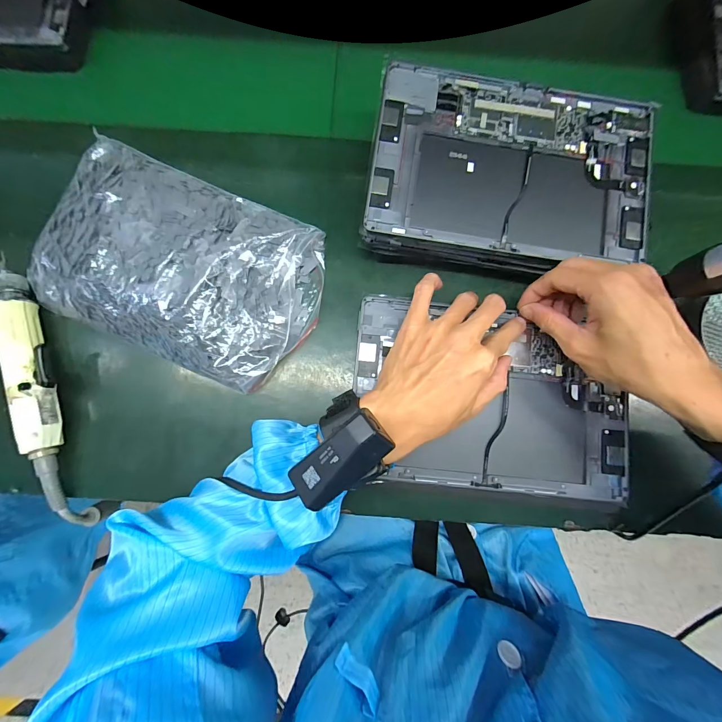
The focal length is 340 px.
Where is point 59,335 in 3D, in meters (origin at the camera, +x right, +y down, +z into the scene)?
(-0.312, -0.027, 0.347)

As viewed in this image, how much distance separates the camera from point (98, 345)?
1.096ft

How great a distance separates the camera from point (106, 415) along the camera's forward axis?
33.6 cm

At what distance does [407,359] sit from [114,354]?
287mm

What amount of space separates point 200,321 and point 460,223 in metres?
0.26

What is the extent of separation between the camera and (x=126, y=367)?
1.085ft

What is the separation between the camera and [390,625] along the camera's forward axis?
274 millimetres

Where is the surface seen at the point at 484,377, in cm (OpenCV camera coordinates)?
(9.5, 1.3, 25.8)

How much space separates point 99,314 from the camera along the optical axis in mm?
324

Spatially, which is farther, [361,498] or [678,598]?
[678,598]

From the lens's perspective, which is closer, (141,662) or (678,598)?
(141,662)

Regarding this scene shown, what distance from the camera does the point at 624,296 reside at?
0.760 feet

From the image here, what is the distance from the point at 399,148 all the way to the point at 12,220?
420 millimetres

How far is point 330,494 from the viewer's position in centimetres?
21.6

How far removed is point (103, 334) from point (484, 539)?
20.32 inches

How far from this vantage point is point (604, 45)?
2.086 ft

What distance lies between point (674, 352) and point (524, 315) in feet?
0.36

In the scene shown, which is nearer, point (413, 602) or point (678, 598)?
point (413, 602)

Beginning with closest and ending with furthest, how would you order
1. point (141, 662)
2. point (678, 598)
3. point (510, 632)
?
1. point (141, 662)
2. point (510, 632)
3. point (678, 598)

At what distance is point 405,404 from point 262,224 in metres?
0.23

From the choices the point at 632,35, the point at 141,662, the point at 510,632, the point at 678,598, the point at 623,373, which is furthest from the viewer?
the point at 678,598

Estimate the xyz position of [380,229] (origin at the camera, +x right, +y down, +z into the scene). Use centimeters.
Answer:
(1.7, -11.8, 30.1)

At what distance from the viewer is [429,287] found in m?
0.27
